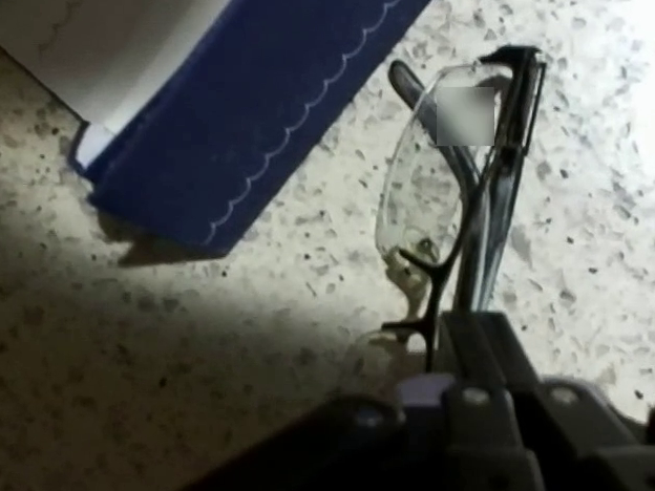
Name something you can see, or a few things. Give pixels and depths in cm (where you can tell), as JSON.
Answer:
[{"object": "case", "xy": [294, 77], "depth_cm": 19.7}, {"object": "glasses", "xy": [489, 223]}]

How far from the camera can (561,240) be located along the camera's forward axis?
0.209 m

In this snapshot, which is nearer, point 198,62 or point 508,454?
point 508,454

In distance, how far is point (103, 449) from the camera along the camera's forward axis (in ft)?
0.785

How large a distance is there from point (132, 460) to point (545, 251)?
0.456 feet

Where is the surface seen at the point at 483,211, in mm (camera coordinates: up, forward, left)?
(9, 194, -39)

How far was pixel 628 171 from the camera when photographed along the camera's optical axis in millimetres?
206

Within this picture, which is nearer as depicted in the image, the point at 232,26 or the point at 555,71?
the point at 232,26

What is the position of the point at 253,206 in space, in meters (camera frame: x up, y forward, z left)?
(0.011, 0.221, 0.021)

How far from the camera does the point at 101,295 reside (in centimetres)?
24.0

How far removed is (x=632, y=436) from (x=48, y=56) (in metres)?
0.204

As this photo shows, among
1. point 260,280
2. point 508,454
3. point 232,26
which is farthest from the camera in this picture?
point 260,280

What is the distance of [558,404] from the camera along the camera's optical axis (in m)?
0.123

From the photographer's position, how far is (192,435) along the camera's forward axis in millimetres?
233

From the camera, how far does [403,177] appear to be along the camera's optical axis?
8.57 inches

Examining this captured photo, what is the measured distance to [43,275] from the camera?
0.245 metres

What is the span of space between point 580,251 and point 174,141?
0.111 m

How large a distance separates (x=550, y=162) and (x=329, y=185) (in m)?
0.062
